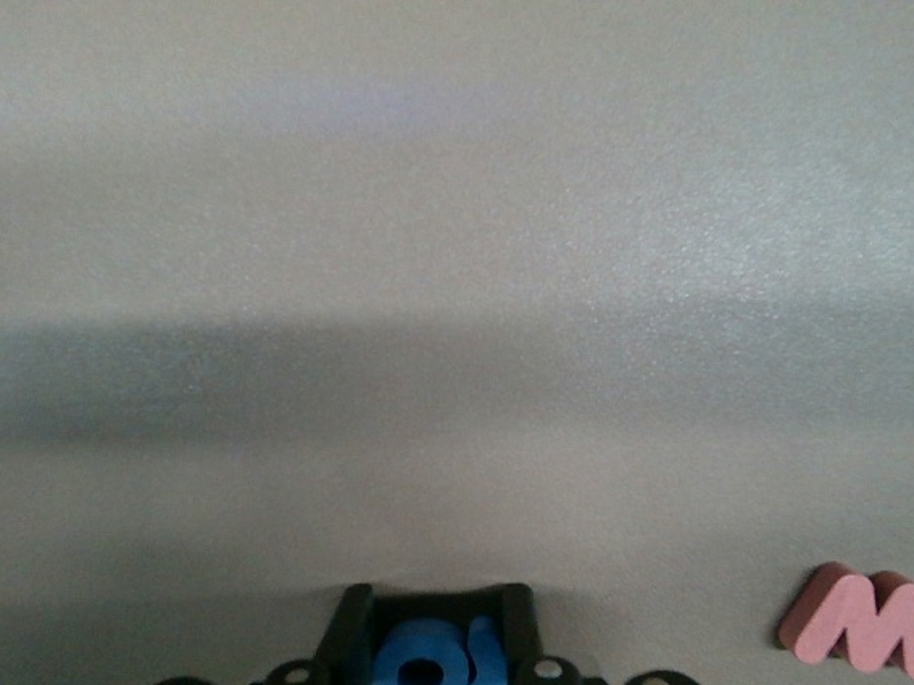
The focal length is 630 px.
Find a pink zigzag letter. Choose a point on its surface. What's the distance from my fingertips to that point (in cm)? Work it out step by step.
Where the fingertips would meet: pixel (438, 616), depth: about 16.4 cm
Pink zigzag letter: pixel (839, 600), depth: about 14.7 cm
Ahead = object depth - fingertip depth = 14.7 - 16.4 = -1.7 cm
Right of the fingertips: about 9.6 cm
Down from the fingertips: about -1.0 cm
Distance = sqrt(ahead^2 + right^2 + down^2) = sqrt((-1.7)^2 + 9.6^2 + (-1.0)^2) = 9.8 cm
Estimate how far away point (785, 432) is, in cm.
15.1
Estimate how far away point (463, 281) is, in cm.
14.8
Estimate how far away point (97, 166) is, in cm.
14.6
